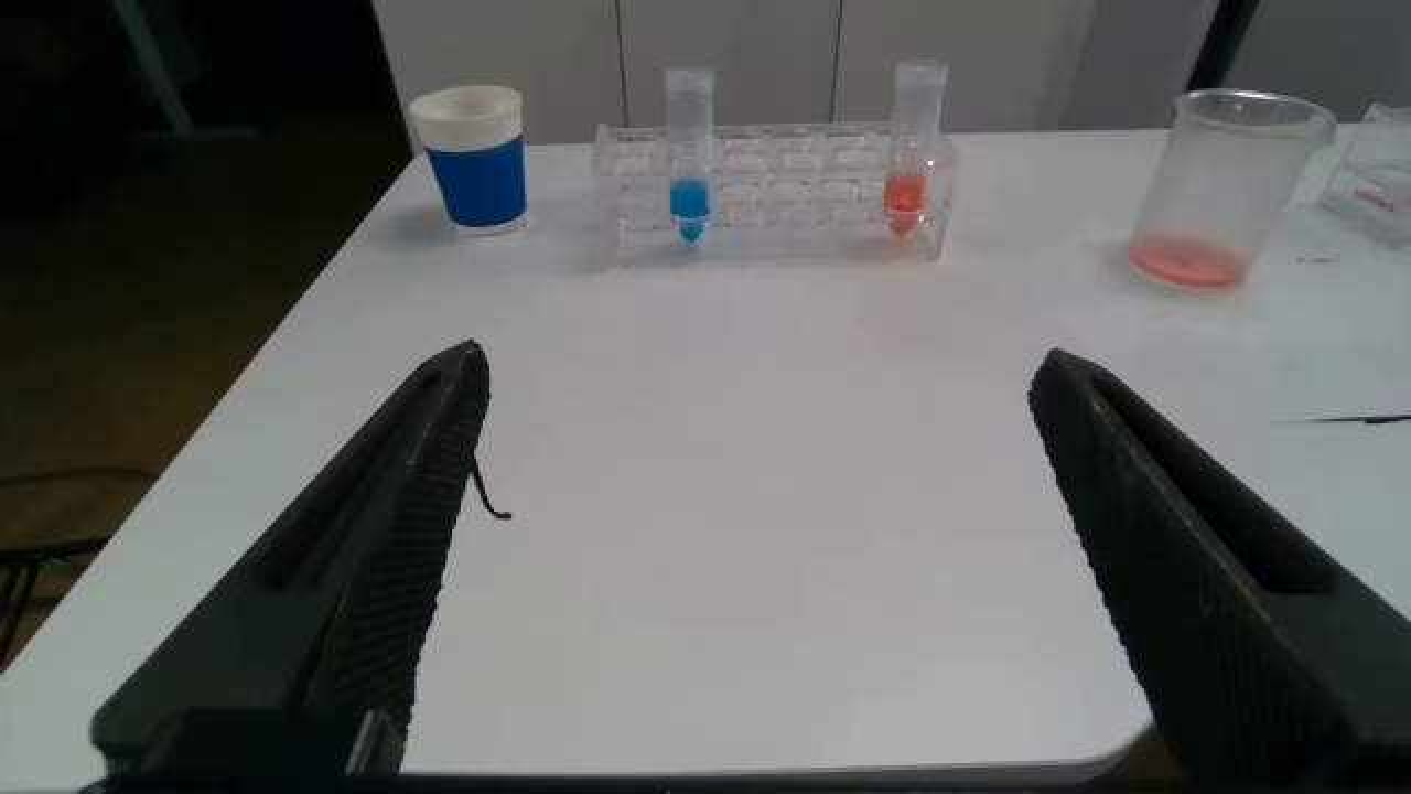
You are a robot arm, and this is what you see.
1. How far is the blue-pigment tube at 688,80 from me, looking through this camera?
About 45.4 centimeters.
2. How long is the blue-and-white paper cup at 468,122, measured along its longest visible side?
Somewhere around 10.9 centimeters.
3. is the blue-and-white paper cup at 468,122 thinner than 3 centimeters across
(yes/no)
No.
